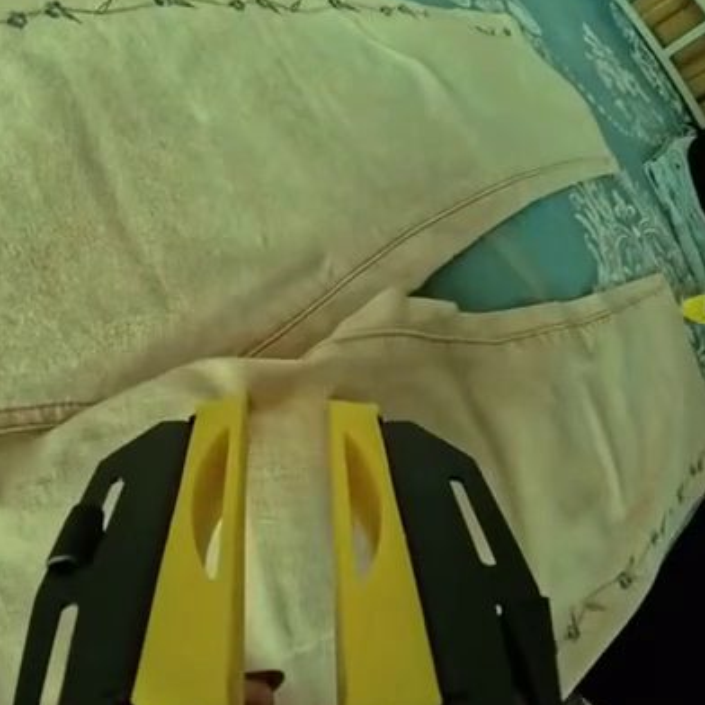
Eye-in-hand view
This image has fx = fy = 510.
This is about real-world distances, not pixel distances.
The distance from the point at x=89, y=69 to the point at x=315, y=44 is 18.2 centimeters.
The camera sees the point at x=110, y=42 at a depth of 25.8 centimeters.
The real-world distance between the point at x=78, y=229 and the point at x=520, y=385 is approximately 28.2 centimeters.
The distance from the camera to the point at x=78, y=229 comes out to 20.5 centimeters.
